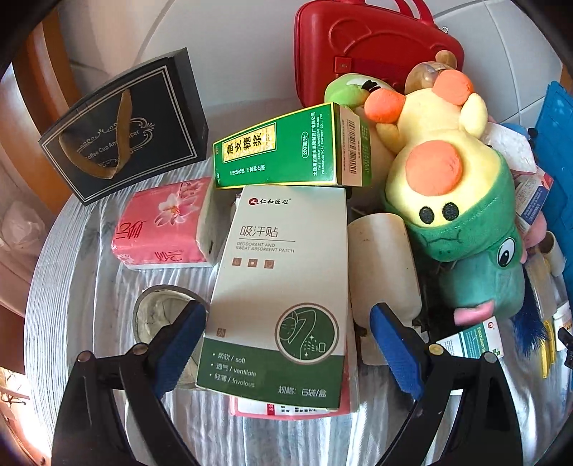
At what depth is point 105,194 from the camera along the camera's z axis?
11.67 inches

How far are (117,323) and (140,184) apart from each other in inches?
9.06

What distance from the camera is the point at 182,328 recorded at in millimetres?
85

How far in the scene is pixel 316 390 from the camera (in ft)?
0.292

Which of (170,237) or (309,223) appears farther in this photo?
(170,237)

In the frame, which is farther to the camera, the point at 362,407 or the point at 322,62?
the point at 322,62

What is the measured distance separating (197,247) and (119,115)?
21.1 centimetres

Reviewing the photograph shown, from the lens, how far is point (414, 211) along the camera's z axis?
14.4 centimetres

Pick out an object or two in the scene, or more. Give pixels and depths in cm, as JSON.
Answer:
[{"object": "white-green box", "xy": [279, 297], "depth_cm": 11.5}]

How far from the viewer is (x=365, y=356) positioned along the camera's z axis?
13.2cm

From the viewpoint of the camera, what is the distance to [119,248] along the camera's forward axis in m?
0.187

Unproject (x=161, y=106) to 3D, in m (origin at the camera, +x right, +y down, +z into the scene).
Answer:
(-0.167, -0.184, 0.218)

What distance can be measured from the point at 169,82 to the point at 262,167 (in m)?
0.195

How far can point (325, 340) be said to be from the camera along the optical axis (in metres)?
0.102

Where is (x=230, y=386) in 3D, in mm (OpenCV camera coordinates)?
(-28, 72, 92)

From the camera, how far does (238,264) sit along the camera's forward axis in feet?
0.419

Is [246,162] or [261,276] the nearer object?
[261,276]

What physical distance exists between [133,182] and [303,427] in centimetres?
41.5
